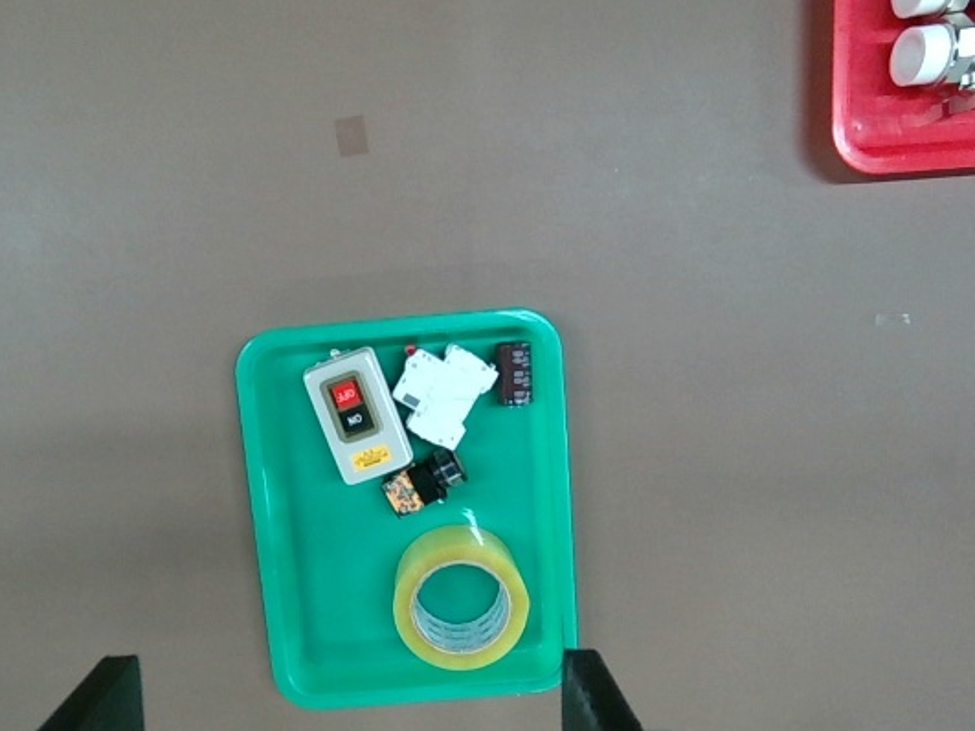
Input: So which one is bigger in real life, the tape or the green tray seen at (331, 540)?
Output: the green tray
Input: Could you work out how the green tray seen at (331, 540) must move to reach the tape seen at (470, 645), in terms of the camera's left/right, up/down and forward/back?
Output: right 12.0cm, down 8.3cm, back 2.8cm
